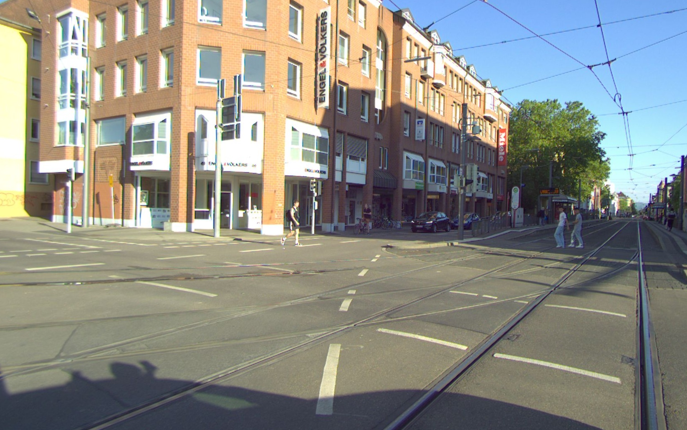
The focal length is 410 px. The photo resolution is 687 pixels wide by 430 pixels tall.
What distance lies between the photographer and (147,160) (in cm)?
2233

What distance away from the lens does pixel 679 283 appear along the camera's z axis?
860 centimetres

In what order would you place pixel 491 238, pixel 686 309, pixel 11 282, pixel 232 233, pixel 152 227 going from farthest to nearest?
pixel 152 227 > pixel 232 233 > pixel 491 238 > pixel 11 282 > pixel 686 309

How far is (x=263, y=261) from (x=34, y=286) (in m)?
4.74

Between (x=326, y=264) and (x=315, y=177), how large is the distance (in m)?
15.8

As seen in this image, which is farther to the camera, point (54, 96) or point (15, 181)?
point (15, 181)

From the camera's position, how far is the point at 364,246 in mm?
14707

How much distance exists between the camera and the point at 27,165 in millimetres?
33671

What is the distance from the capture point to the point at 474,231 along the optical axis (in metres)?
23.5

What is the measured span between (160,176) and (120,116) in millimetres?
5254

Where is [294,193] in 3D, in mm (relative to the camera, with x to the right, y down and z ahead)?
(-3478, -1496, 29340)

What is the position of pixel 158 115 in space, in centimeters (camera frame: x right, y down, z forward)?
(-1011, -523, 2226)

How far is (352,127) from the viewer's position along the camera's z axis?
96.1ft

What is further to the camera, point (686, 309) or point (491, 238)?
point (491, 238)

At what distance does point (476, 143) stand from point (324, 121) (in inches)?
1258

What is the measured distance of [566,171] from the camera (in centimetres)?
6537

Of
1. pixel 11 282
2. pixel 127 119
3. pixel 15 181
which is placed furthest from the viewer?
pixel 15 181

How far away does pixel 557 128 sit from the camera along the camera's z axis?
224 ft

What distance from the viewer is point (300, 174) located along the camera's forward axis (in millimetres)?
26054

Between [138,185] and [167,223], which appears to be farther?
[138,185]

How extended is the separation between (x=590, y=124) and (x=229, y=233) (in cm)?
7060

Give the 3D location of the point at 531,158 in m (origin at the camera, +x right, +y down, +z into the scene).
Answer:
(30.23, -8.76, 66.09)

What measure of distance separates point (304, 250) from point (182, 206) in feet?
38.0
